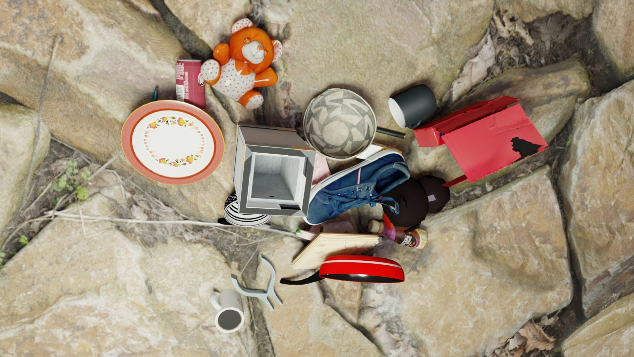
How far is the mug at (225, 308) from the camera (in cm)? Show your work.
Edge pixels: (227, 289), (227, 333)
True size: about 11.5 cm
Apparent size = 333 - 289 = 44 px
Focal length: about 450 px
Depth = focal length * true size / apparent size = 450 * 11.5 / 44 = 117.6 cm
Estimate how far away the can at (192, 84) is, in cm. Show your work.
Edge pixels: (198, 59), (200, 108)
True size: about 11.0 cm
Apparent size = sqrt((200 - 198)^2 + (108 - 59)^2) = 49 px
Depth = focal length * true size / apparent size = 450 * 11.0 / 49 = 101.0 cm
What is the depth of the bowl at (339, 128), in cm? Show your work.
Edge pixels: (302, 124), (376, 124)
True size: about 18.2 cm
Apparent size = 376 - 302 = 74 px
Depth = focal length * true size / apparent size = 450 * 18.2 / 74 = 110.7 cm
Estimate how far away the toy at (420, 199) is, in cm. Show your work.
Edge pixels: (389, 219), (444, 180)
True size: about 18.0 cm
Apparent size = sqrt((444 - 389)^2 + (219 - 180)^2) = 67 px
Depth = focal length * true size / apparent size = 450 * 18.0 / 67 = 120.9 cm
